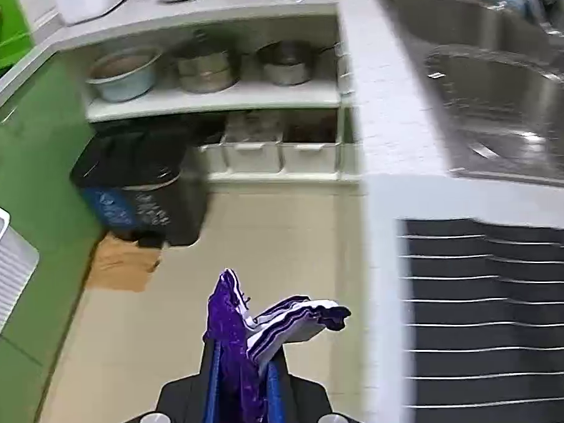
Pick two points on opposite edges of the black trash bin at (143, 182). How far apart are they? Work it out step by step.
Physical size ~ 39.8 cm
Edges: (139, 128), (139, 237)
Size in the image = 237 - 128 = 109 px
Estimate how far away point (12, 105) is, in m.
0.902
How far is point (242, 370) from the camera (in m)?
0.101
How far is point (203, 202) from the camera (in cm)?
146.6
